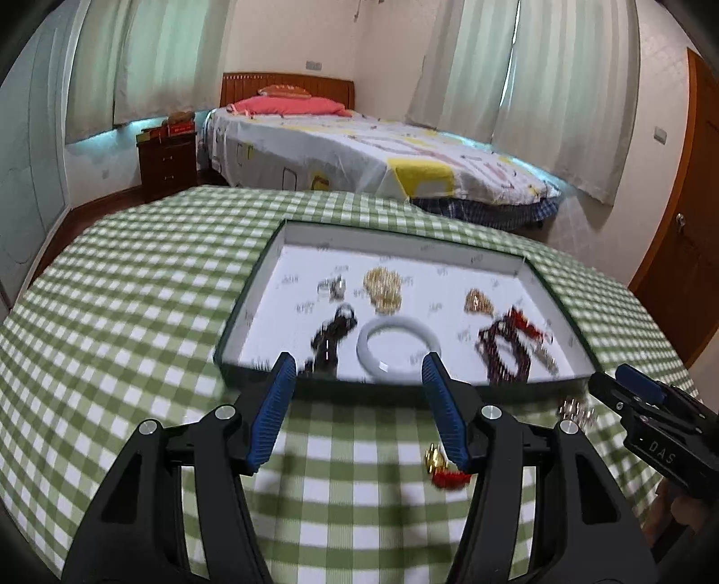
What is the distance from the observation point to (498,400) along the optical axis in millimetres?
183

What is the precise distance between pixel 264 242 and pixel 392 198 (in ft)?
1.066

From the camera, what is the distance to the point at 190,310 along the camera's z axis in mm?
222

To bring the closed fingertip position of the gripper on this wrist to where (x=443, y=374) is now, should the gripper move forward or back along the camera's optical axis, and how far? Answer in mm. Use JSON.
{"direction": "back", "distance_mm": 31}

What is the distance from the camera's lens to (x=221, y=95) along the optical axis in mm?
1643

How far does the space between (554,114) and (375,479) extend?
187.4cm

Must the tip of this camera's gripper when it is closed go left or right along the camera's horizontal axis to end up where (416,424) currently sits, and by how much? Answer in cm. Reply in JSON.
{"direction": "right", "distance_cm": 3.9}

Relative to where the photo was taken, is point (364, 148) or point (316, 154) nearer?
point (364, 148)

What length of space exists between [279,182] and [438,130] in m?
1.498

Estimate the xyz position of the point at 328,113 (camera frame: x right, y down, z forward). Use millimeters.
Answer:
(-251, -1401, 1876)

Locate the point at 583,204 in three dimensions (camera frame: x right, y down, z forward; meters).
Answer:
(1.364, -0.524, 1.221)

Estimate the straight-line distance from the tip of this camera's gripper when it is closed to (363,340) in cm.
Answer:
8.7

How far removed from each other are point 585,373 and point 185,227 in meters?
0.533

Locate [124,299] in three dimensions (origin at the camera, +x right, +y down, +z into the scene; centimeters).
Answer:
(-24.6, 1.1, 21.2)

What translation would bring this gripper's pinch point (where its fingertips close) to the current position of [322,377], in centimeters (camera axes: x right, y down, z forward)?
(-2.1, 1.6, 2.4)

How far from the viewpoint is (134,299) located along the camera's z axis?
21.6 cm

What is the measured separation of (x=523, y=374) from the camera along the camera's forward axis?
0.210 metres

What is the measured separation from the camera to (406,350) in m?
0.226

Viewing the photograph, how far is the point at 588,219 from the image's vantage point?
4.004 ft

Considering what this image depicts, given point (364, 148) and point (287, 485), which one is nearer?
point (287, 485)

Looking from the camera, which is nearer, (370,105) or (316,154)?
(316,154)

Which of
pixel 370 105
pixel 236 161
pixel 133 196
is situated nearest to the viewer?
pixel 236 161

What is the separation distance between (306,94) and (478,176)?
1783 mm

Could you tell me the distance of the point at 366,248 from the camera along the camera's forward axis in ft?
1.101

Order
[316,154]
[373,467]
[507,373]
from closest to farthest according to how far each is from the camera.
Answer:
[373,467], [507,373], [316,154]

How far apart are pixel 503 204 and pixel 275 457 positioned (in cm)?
105.6

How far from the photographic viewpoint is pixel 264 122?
43.91 inches
